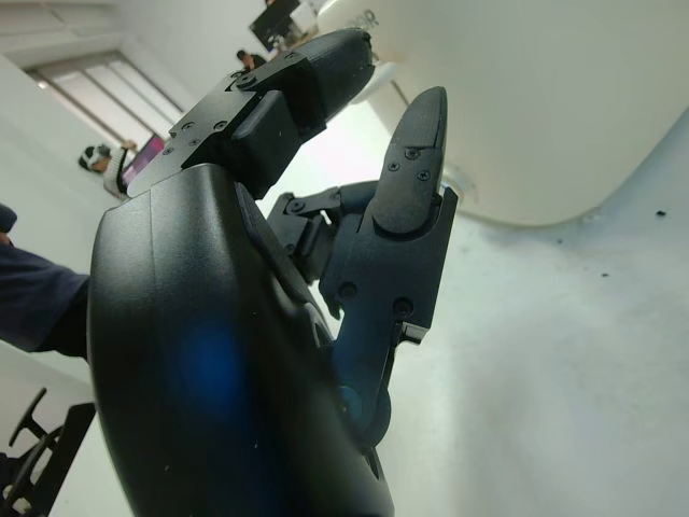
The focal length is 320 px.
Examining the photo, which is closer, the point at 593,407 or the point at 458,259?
the point at 593,407

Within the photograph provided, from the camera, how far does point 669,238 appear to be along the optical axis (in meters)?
0.15

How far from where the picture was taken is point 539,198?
0.588 ft

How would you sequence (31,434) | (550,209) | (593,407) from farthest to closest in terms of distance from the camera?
1. (31,434)
2. (550,209)
3. (593,407)

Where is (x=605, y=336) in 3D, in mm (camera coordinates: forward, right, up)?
(140, 120, -38)

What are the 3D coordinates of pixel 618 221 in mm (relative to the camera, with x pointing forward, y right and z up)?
(167, 149, 15)

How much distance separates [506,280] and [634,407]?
8.3 cm

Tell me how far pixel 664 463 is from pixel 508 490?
0.184 ft

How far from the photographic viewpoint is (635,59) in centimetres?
14.3

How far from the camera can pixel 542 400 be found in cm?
14.2

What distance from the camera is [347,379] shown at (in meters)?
0.07

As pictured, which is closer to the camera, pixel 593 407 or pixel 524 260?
pixel 593 407

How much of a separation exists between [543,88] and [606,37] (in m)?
0.03

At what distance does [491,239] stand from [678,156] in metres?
0.10

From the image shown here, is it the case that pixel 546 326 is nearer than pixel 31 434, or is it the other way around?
pixel 546 326

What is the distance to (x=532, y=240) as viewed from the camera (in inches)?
7.66

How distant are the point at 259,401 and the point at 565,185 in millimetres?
191

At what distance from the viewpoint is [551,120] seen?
151 mm

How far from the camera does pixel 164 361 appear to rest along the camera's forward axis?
5.4 cm

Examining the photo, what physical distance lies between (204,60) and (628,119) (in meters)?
4.95

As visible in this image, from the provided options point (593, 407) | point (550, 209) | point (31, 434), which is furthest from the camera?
point (31, 434)

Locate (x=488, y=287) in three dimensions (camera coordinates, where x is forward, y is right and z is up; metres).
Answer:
(0.195, 0.093, -0.022)

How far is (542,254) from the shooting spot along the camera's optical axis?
0.606 feet
